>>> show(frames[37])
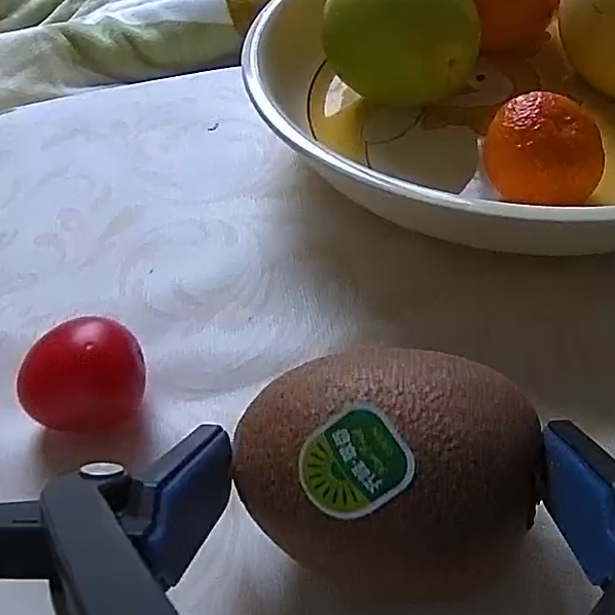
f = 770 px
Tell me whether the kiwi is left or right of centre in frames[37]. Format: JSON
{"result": "right"}

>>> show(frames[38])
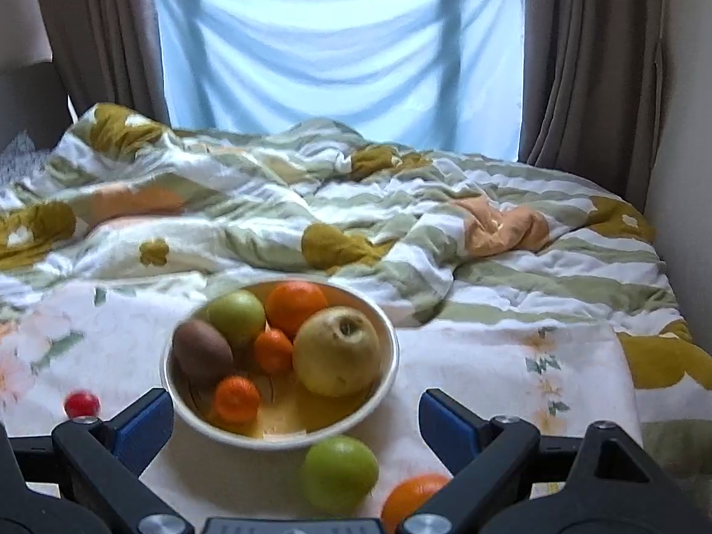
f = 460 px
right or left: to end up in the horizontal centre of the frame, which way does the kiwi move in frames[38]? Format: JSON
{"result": "right"}

